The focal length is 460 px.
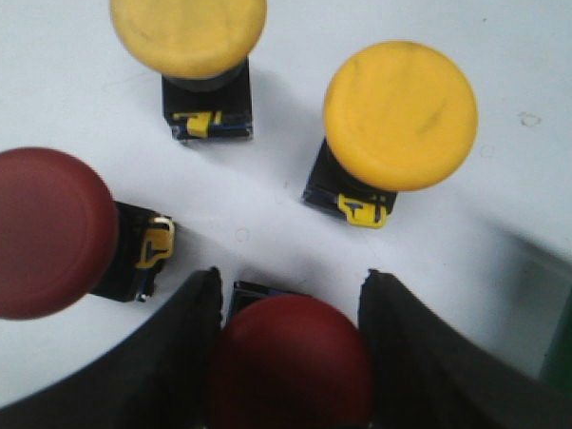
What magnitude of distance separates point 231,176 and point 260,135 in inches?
0.80

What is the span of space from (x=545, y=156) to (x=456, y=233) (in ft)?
0.166

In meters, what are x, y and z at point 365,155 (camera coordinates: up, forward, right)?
(0.014, 0.110, 0.019)

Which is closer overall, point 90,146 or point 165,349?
point 165,349

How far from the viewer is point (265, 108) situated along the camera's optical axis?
18.7 cm

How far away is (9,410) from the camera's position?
0.066 meters

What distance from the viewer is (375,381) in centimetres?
10.9

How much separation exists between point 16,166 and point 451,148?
0.100 metres

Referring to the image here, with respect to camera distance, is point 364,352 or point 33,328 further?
point 33,328

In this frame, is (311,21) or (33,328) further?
(311,21)

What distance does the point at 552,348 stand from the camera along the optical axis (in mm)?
122

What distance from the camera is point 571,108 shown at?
0.636 feet

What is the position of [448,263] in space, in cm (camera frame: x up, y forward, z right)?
(-1.9, 18.3, 6.3)

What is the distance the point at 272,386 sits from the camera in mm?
99

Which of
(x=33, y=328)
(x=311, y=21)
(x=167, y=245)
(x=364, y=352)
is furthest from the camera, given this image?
(x=311, y=21)

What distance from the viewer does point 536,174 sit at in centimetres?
18.9

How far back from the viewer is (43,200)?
103mm

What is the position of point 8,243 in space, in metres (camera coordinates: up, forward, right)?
(-0.006, 0.102, -0.059)

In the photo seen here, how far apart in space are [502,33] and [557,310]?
11.6 centimetres

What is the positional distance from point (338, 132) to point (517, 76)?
125 millimetres

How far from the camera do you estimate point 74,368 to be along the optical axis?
17.0 centimetres

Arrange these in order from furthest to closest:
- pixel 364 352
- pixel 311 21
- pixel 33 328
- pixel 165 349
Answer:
pixel 311 21 > pixel 33 328 > pixel 364 352 > pixel 165 349
